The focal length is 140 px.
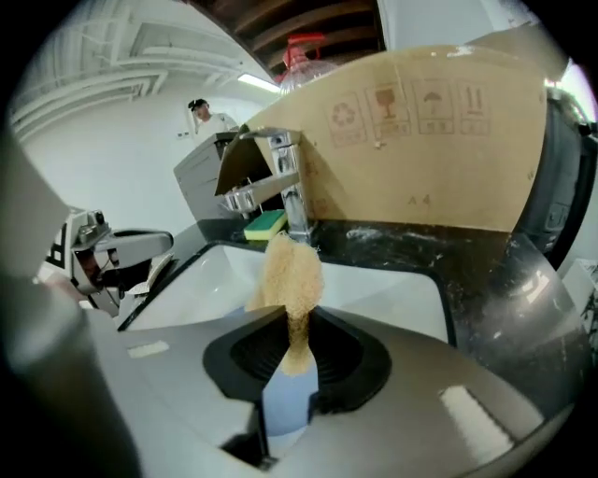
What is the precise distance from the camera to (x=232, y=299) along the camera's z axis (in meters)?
0.304

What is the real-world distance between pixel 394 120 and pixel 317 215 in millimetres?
213

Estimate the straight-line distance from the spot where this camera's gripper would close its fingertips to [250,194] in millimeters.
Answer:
102

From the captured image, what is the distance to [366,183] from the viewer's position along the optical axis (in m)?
0.208

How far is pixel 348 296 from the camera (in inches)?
8.55

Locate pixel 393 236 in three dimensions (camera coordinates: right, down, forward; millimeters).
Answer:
(148, 0, 200)

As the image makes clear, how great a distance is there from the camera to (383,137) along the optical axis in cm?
15.1

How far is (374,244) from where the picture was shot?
7.81 inches

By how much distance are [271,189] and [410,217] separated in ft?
0.762

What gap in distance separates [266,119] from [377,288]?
0.327 m

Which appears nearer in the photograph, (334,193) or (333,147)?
(333,147)

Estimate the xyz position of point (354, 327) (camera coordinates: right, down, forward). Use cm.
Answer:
(2.9, 4.9, 6.5)

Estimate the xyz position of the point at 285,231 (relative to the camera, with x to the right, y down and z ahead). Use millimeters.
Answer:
(-31, -11, 280)

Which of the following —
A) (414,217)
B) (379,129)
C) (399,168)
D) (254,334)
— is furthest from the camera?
(414,217)

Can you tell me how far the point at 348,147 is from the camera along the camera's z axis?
0.182 meters

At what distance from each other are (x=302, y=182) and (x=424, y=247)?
0.690ft

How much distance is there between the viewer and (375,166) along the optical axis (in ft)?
0.605

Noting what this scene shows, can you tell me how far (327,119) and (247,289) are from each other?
0.385 m

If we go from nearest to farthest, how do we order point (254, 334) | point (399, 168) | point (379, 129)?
point (254, 334)
point (379, 129)
point (399, 168)

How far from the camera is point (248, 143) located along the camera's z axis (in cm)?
31.5

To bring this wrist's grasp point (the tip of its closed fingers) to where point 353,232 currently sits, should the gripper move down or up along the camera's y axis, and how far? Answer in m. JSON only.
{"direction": "up", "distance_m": 0.059}

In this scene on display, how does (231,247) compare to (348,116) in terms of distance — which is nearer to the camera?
(348,116)

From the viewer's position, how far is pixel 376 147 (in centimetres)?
16.5

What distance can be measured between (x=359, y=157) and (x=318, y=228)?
14.2 centimetres

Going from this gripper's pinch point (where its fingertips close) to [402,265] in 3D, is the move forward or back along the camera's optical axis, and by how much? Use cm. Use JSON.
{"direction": "forward", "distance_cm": 4.8}

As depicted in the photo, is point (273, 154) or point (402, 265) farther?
point (273, 154)

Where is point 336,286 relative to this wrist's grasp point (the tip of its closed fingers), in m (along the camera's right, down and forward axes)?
(0.066, 0.028, 0.113)
